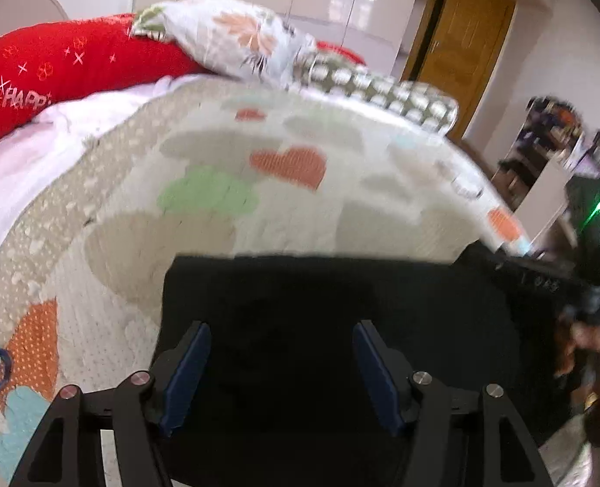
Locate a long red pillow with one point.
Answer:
(48, 80)

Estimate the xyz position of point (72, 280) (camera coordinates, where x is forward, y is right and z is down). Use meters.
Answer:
(0.144, -0.167, 0.026)

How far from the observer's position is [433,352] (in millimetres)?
160

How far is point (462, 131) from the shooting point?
246.3 cm

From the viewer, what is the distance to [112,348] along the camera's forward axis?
0.125m

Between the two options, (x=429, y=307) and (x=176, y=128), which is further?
(x=176, y=128)

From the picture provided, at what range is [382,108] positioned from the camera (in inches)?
22.20

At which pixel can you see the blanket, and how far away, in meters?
[217, 162], 0.274 meters

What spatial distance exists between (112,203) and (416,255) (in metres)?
0.293

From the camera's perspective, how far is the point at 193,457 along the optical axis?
86mm

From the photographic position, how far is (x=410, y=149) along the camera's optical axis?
17.07 inches

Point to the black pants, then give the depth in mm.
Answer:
(330,318), 156 mm

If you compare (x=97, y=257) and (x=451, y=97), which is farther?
(x=451, y=97)

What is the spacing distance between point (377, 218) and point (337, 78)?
16.84 inches

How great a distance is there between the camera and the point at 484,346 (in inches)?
6.66

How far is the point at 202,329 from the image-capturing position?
103 millimetres

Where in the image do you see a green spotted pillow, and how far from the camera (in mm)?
(382, 93), 540 mm

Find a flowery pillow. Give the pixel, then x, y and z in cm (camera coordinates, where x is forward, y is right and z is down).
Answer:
(243, 36), at (45.8, -11.6, -46.7)

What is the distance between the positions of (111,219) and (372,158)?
332 mm

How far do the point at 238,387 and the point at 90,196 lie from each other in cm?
22.8

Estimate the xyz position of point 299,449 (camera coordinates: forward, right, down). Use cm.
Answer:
(10.0, 0.1, 9.8)
